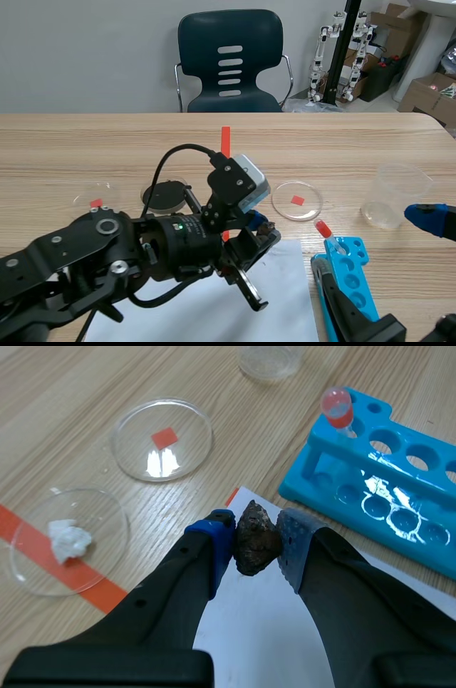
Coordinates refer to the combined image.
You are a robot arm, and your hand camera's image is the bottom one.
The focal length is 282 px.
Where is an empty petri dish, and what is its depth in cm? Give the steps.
Pixel: (162, 440)
Edges: (117, 462), (207, 417)
Size in the image = √((207 - 117)² + (462 - 417)²) = 101 px
Actual size ≈ 9.3 cm
Depth = focal length · actual size / size in the image = 282 · 9.3 / 101 = 26.0 cm
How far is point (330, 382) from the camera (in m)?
0.285
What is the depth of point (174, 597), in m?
0.082
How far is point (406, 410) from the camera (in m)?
0.268
